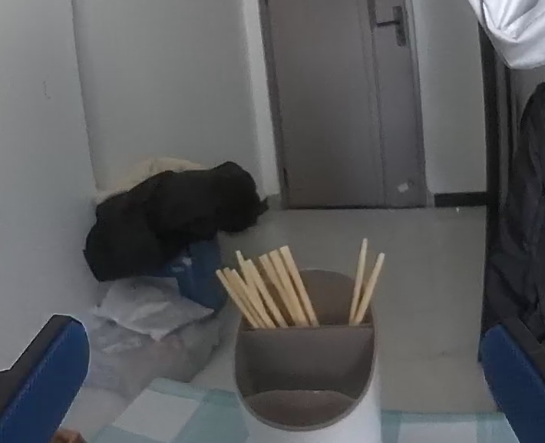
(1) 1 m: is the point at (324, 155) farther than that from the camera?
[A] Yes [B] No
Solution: A
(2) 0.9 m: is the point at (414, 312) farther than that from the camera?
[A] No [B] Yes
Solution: B
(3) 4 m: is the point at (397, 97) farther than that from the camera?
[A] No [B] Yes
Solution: A
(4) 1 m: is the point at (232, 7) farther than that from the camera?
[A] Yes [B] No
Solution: A
